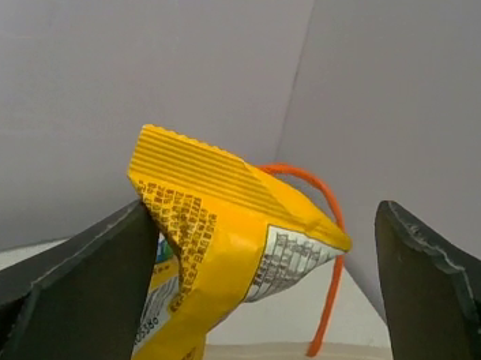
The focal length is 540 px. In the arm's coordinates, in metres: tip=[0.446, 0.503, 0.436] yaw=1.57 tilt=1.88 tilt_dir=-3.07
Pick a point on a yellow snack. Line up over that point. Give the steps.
Yellow snack: at (247, 235)
Going straight down, the gripper lands at: (265, 213)
Offset right in the image: about -0.004 m
Offset up in the image: about -0.011 m
Image right, in the arm's axes = (cos(yaw), sin(yaw)) = (cos(1.57), sin(1.57)) = (0.001, 1.000)
Image up, in the arm's axes = (-sin(yaw), cos(yaw)) = (-1.000, 0.001)
Move = offset right * image right + offset up * image up = -0.004 * (0.001, 1.000) + (-0.011) * (-1.000, 0.001) = (0.011, -0.004) m
Target = tip + move = (0.446, 0.503) + (0.011, -0.004) = (0.457, 0.499) m
Distance to move = sqrt(0.011^2 + (-0.004)^2) = 0.012 m
Lined up to begin with (within 0.02 m)? 0.012 < 0.02, so yes
